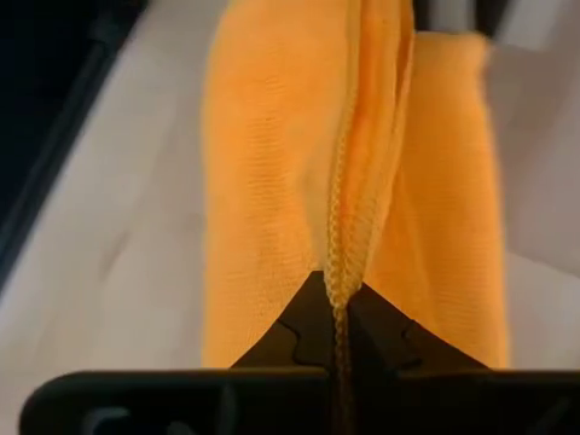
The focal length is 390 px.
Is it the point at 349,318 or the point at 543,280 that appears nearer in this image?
the point at 349,318

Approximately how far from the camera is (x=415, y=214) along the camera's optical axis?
132 mm

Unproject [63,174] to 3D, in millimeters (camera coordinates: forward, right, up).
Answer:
(213, -121, 23)

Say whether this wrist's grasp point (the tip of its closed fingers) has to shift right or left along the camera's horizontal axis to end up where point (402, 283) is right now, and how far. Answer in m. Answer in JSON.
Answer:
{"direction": "right", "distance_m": 0.023}

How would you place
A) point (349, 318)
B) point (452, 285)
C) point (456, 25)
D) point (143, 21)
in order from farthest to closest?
point (143, 21), point (456, 25), point (452, 285), point (349, 318)

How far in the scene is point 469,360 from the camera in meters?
0.061

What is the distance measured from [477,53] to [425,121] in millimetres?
35

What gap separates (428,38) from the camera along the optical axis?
146mm

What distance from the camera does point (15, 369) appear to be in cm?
19.8

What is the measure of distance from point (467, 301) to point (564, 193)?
0.187 ft

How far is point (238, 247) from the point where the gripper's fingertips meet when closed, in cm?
4.7

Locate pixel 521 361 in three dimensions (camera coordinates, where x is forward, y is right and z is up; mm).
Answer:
(134, 81, -50)

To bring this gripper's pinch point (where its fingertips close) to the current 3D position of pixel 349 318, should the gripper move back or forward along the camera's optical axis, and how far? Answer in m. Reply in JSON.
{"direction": "back", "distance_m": 0.026}

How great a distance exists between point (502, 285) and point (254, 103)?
0.109 meters

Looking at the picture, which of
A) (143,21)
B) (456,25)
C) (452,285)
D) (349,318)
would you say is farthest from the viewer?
(143,21)

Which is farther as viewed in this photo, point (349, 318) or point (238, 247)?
point (238, 247)

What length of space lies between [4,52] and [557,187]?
30.3cm

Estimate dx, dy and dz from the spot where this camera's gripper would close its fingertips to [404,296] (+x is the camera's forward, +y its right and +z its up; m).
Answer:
(0.017, 0.023, -0.006)

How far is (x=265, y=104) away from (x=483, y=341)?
11.0cm

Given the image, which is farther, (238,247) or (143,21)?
(143,21)

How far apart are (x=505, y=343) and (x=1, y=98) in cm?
28.7

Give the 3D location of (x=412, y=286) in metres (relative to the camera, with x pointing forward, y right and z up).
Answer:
(0.127, 0.040, -0.023)

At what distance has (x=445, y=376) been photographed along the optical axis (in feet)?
0.144

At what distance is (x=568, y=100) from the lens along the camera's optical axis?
144 mm

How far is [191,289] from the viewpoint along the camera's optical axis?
17.7 centimetres

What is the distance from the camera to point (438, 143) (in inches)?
5.38

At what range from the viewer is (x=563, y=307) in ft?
0.435
